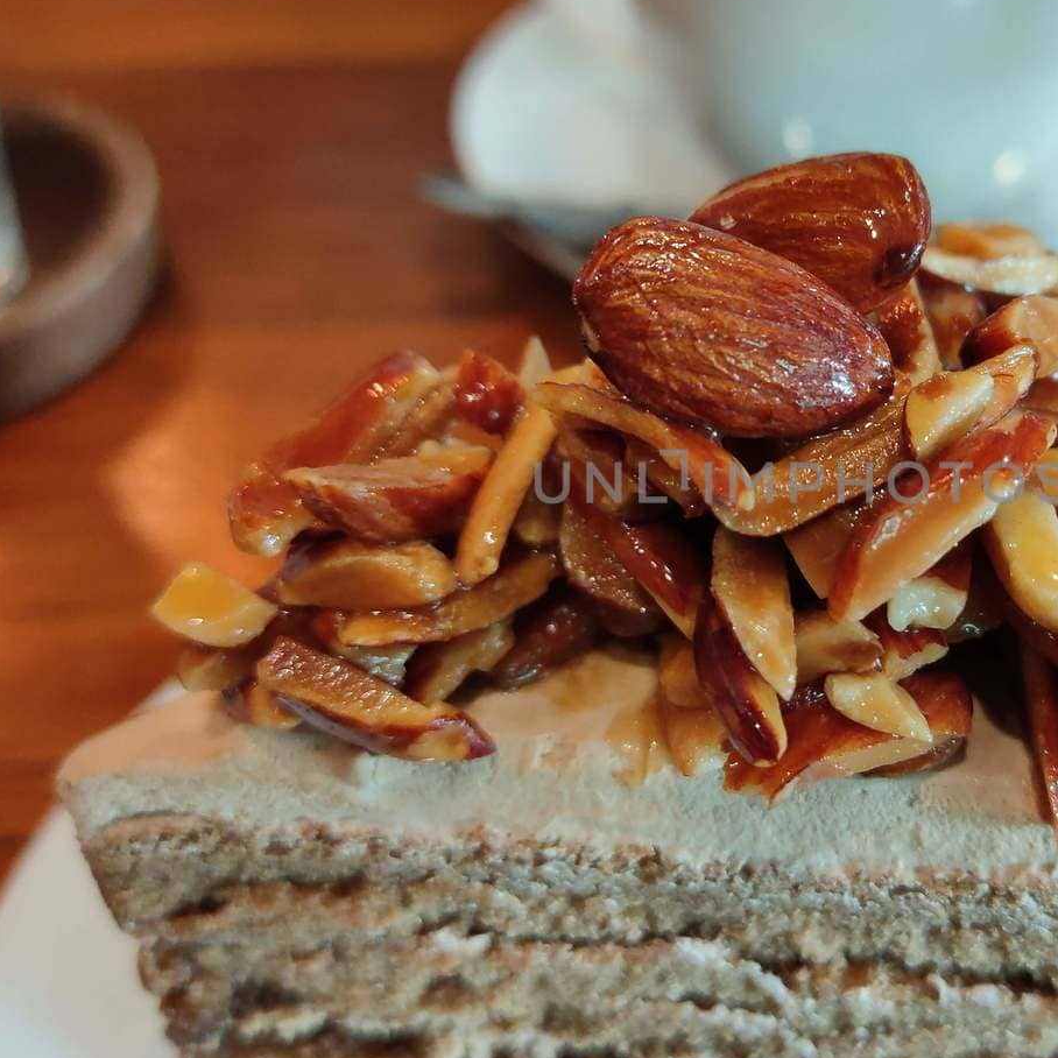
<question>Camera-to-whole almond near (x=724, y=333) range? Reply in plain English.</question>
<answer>151 millimetres.</answer>
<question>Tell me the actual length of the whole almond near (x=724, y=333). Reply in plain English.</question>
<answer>I make the whole almond near (x=724, y=333) about 25 millimetres.</answer>
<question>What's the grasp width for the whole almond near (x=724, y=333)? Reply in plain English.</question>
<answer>Something like 14 millimetres.</answer>
